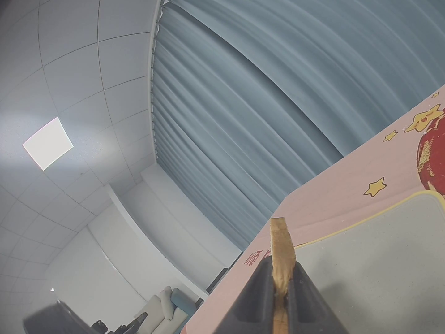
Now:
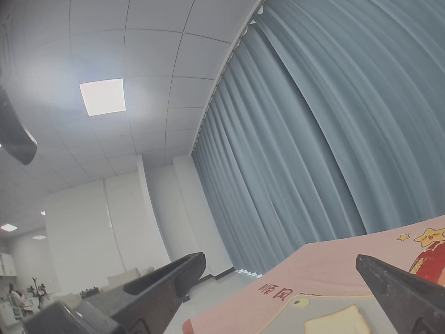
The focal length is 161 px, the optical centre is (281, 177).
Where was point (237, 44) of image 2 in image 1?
[157, 29]
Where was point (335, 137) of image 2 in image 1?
[284, 77]
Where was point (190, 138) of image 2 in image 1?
[148, 146]
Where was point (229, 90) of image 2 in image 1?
[164, 78]
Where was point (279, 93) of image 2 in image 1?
[212, 58]
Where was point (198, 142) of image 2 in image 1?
[158, 147]
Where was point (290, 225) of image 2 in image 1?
[274, 188]
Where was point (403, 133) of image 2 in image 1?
[353, 47]
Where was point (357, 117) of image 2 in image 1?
[299, 48]
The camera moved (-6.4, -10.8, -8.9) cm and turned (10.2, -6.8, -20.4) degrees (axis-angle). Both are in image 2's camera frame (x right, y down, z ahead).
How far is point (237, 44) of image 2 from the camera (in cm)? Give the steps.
Same point in image 1: (157, 29)
Lens distortion: too large to triangulate
Depth ~ 155.5 cm
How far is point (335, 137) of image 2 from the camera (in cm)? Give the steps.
Same point in image 1: (284, 77)
Lens distortion: too large to triangulate
Depth ~ 100.6 cm
